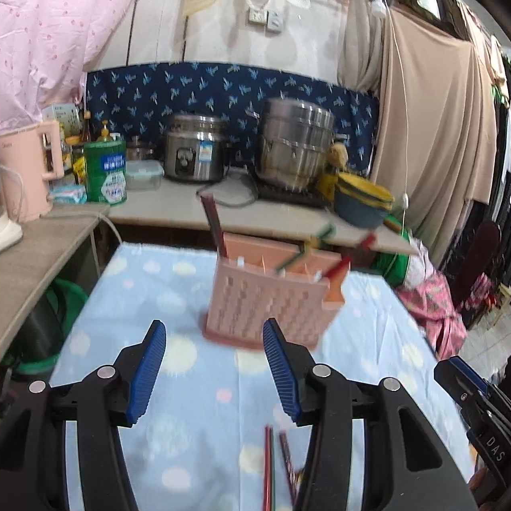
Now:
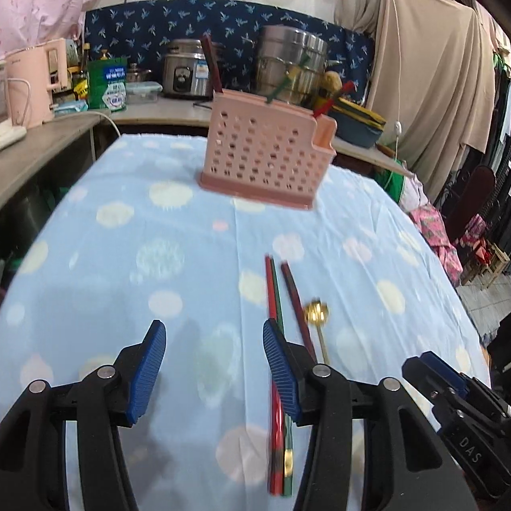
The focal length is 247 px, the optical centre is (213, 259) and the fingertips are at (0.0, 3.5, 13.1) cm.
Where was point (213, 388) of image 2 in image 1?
out of view
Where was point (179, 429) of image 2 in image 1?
out of view
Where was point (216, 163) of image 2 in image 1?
[221, 323]
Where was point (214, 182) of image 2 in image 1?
[218, 337]
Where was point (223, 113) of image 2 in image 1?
[229, 278]
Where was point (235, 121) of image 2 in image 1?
[241, 288]
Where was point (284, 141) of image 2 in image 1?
[292, 303]
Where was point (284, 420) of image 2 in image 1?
out of view
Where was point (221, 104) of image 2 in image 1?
[226, 272]
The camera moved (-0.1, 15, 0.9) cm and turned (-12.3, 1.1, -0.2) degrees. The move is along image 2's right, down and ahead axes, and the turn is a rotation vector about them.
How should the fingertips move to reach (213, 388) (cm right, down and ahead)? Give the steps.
Same point in image 1: out of view, so can't triangulate
Estimated depth ~ 17.0 cm
Right of the camera ~ 0.0 cm
Down from the camera ~ 9.8 cm
Offset = (right, down, depth) - fingertips = (0.0, 9.8, 17.0) - (0.0, 3.5, 13.1) = (0.0, 6.3, 3.9) cm
Between the fingers? no
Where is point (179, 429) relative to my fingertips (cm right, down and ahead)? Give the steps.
Same point in image 1: out of view, so can't triangulate
Estimated depth ~ 14.4 cm
Right of the camera ~ -2.4 cm
Down from the camera ~ 12.1 cm
Offset = (right, down, depth) - fingertips = (-2.4, 12.1, 14.4) - (0.0, 3.5, 13.1) = (-2.4, 8.6, 1.3) cm
Between the fingers? no
